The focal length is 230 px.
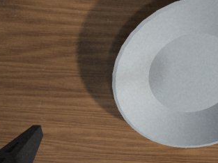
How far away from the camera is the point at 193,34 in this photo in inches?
7.90

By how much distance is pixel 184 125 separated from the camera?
24.0cm

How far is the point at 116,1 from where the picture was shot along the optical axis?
201 mm

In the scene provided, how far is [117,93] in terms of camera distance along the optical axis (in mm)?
216

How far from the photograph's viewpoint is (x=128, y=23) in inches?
8.22

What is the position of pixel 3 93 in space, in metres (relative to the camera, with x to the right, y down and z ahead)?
(-0.113, 0.014, 0.264)

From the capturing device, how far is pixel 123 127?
266 millimetres

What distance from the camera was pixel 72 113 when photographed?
266 mm

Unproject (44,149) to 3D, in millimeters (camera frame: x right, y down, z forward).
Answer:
(-83, 88, 301)

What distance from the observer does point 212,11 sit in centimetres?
17.7

